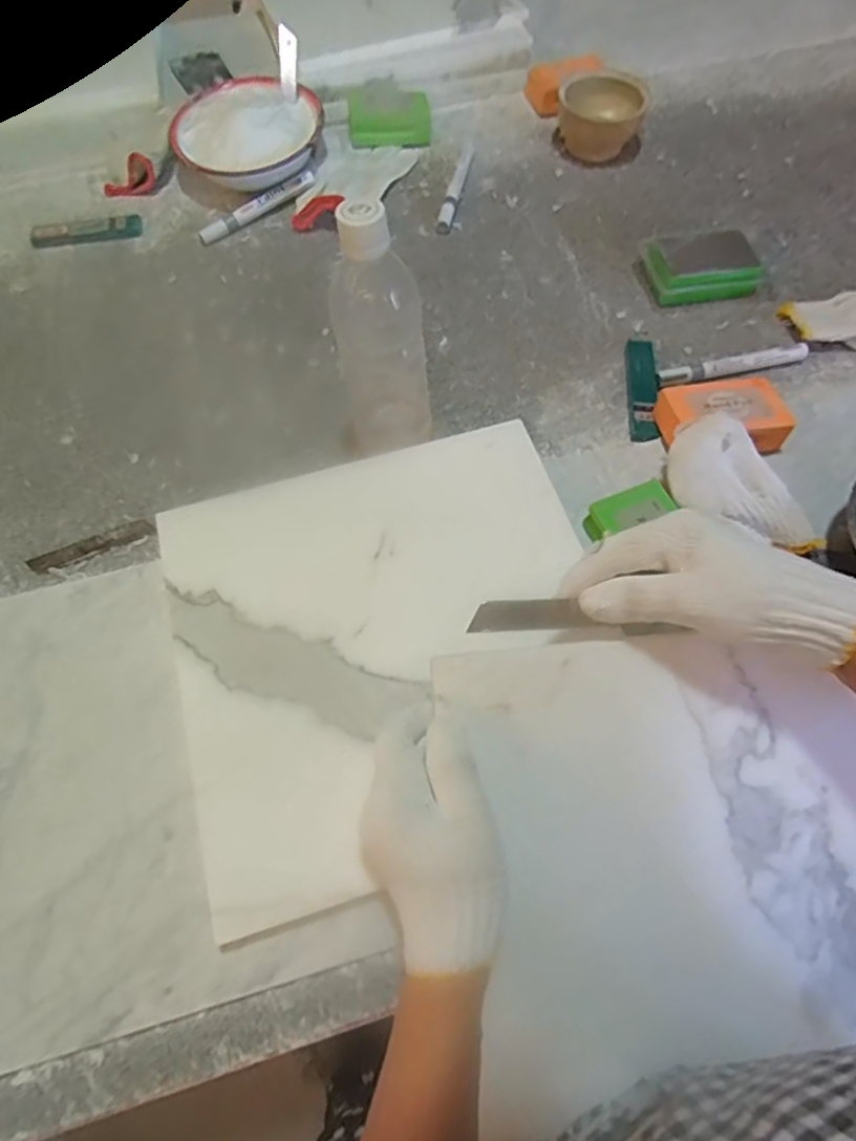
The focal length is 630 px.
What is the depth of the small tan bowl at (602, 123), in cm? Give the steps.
Edge pixels: (603, 69), (602, 164)
True size across the line of sight ≈ 10.8 cm
Apparent size = √((603 - 602)² + (164 - 69)²) = 95 px
Depth = focal length × true size / apparent size = 630 × 10.8 / 95 = 71.6 cm
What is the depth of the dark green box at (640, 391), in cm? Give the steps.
Edge pixels: (640, 339), (646, 442)
True size across the line of sight ≈ 9.3 cm
Apparent size = √((646 - 640)² + (442 - 339)²) = 103 px
Depth = focal length × true size / apparent size = 630 × 9.3 / 103 = 56.9 cm
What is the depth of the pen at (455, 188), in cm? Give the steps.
Edge pixels: (468, 144), (441, 234)
True size across the line of sight ≈ 10.4 cm
Apparent size = √((468 - 441)² + (234 - 144)²) = 94 px
Depth = focal length × true size / apparent size = 630 × 10.4 / 94 = 69.7 cm
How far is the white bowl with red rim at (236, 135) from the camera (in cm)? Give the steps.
Edge pixels: (167, 132), (320, 132)
True size across the line of sight ≈ 17.0 cm
Apparent size = 320 - 167 = 153 px
Depth = focal length × true size / apparent size = 630 × 17.0 / 153 = 70.0 cm
